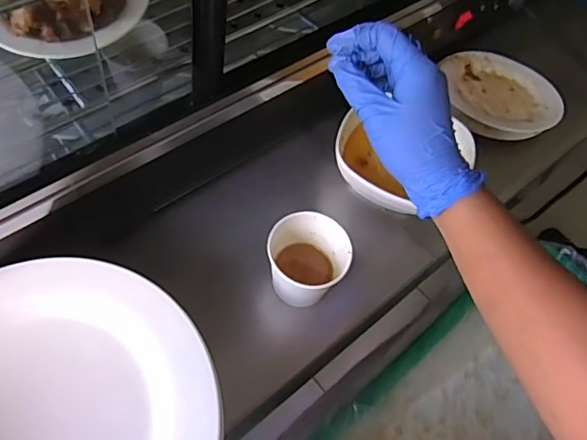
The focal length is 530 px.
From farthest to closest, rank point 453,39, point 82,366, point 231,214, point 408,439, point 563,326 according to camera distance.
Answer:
1. point 408,439
2. point 453,39
3. point 231,214
4. point 82,366
5. point 563,326

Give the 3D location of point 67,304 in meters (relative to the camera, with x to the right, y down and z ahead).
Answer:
(-0.175, 0.064, 0.400)

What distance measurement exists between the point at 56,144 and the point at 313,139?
272 millimetres

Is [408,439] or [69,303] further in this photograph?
[408,439]

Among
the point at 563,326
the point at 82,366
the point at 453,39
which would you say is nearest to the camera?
the point at 563,326

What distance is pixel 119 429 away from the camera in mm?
372

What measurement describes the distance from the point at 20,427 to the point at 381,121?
1.088 feet

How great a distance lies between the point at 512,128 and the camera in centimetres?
62.3

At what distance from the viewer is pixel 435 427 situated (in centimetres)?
75.2

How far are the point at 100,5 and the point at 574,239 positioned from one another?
5.214 ft

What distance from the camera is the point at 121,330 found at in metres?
0.397

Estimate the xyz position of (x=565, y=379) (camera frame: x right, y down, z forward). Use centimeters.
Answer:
(17.0, 9.9, 35.3)

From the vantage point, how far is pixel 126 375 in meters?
0.387

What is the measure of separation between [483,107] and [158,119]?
0.407 m

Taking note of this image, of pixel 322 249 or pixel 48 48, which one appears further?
pixel 322 249

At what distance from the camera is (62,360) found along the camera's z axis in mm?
388

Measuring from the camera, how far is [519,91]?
2.171 ft

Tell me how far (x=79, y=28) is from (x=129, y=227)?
185 mm

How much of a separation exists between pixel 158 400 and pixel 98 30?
0.982 ft

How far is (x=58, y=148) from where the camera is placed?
0.460m

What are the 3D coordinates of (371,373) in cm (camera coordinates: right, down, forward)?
(8.9, 17.6, 63.7)

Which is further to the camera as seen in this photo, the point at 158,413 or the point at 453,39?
the point at 453,39

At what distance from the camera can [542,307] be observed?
35.4cm
